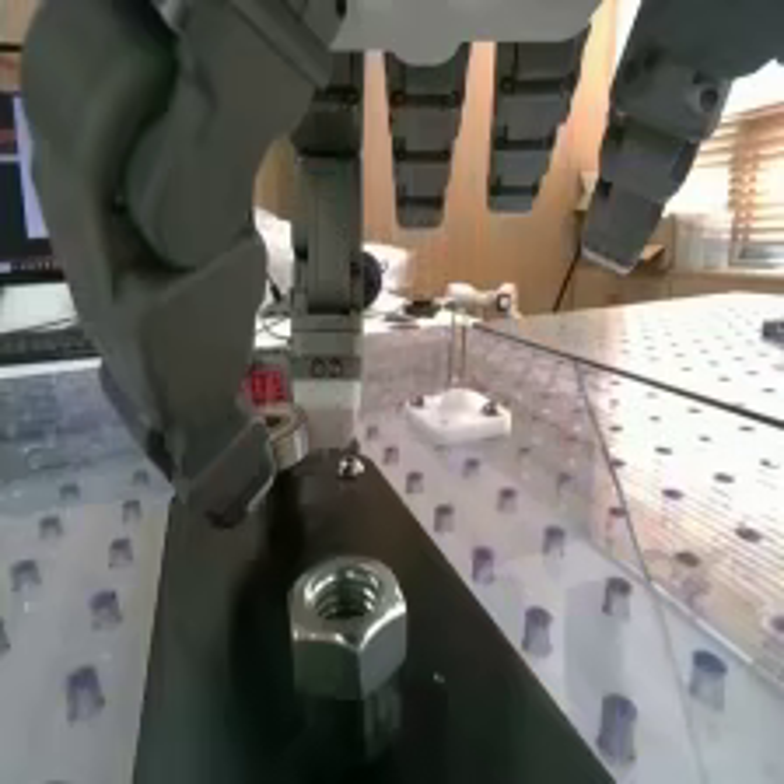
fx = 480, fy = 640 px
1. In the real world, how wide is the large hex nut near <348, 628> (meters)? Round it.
Probably around 0.02 meters.
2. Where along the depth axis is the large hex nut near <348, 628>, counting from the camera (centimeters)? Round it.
I'd estimate 7 centimeters.
